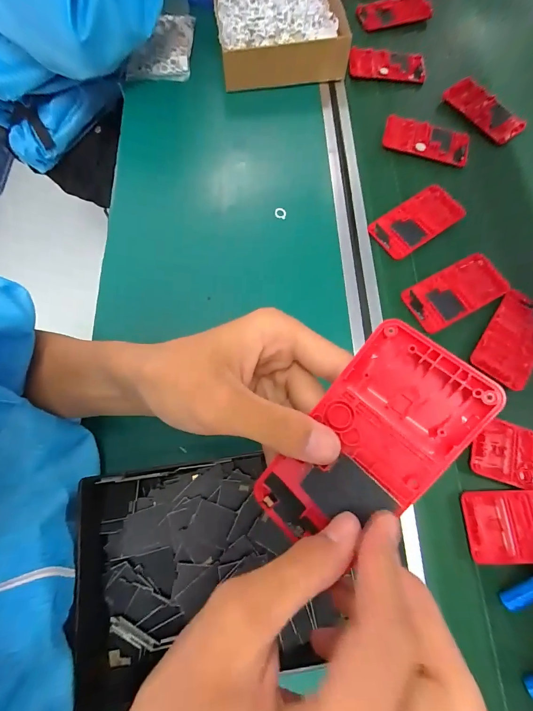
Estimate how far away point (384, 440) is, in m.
0.154
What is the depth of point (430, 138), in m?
0.474
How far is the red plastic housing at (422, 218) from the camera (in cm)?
43.1
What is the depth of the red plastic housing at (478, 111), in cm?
50.0
